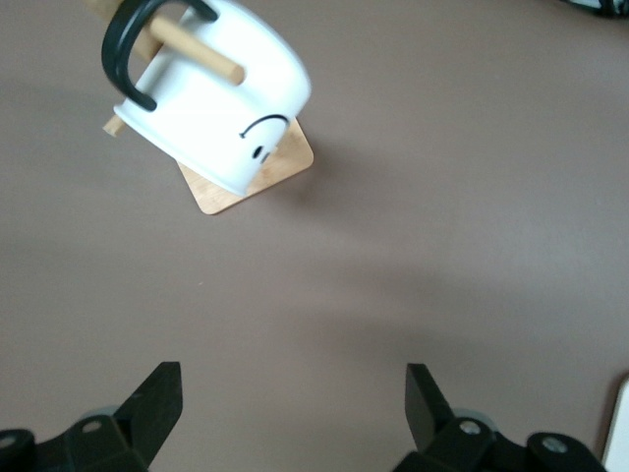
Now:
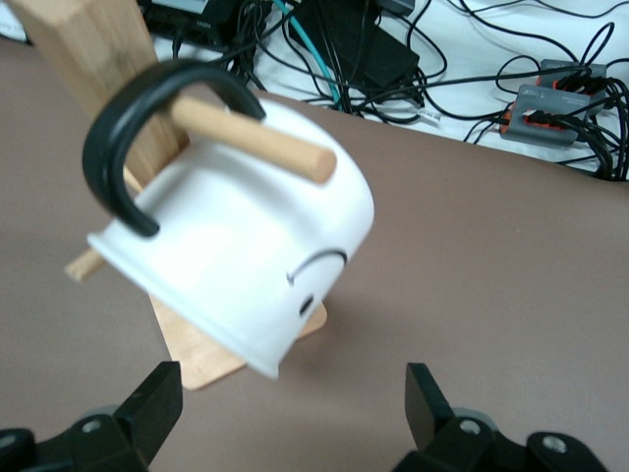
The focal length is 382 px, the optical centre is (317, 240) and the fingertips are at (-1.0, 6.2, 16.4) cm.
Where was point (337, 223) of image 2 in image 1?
[277, 97]
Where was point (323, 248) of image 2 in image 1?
[266, 115]
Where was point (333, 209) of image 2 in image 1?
[272, 88]
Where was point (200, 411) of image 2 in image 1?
[218, 230]
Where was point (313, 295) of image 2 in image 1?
[262, 145]
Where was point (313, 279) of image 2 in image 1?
[261, 135]
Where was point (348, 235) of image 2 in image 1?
[287, 104]
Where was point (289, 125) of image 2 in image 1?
[235, 24]
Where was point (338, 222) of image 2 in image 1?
[277, 97]
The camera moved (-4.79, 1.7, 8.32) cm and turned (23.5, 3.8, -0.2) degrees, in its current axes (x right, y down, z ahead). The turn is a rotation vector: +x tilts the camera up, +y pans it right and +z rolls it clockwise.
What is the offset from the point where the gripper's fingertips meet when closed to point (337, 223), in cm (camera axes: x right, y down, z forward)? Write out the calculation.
Match in image 1: (277, 97)
Lens distortion: small
Corrected for the turn = (277, 97) rotated by (-23.5, -3.8, 0.2) degrees = (254, 259)
Shift in x = 254 - 337 = -83 px
Pixels from centre = 254 - 317 = -63 px
Depth = (focal length * move right - pixels from centre * move ahead) / shift = (382 * (-4.79) - (-63) * 8.32) / (-83) = (-1829.78 - (-524.16)) / (-83) = -1305.62 / (-83) = 15.7 cm
Right of the camera = (x - centre x) * depth / focal length = (337 - 317) * 15.7 / 382 = 0.8 cm
Down from the camera = (y - centre y) * depth / focal length = (223 - 240) * 15.7 / 382 = -0.7 cm
From the fingertips = (right, down, depth) - fingertips = (0.8, -0.7, 15.7) - (-1.0, 6.2, 16.4) = (1.8, -6.9, -0.7) cm
Would the fingertips close on that exact spot? no
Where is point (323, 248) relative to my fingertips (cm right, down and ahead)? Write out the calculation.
Match in image 1: (266, 115)
Lens distortion: small
Corrected for the turn = (266, 115) rotated by (-23.5, -3.8, 0.2) degrees = (243, 275)
Shift in x = 243 - 323 = -80 px
Pixels from centre = 243 - 317 = -74 px
Depth = (focal length * move right - pixels from centre * move ahead) / shift = (382 * (-4.79) - (-74) * 8.32) / (-80) = (-1829.78 - (-615.68)) / (-80) = -1214.1 / (-80) = 15.2 cm
Right of the camera = (x - centre x) * depth / focal length = (323 - 317) * 15.2 / 382 = 0.2 cm
Down from the camera = (y - centre y) * depth / focal length = (248 - 240) * 15.2 / 382 = 0.3 cm
From the fingertips = (right, down, depth) - fingertips = (0.2, 0.3, 15.2) - (-1.0, 6.2, 16.4) = (1.2, -5.9, -1.2) cm
Would the fingertips close on that exact spot? no
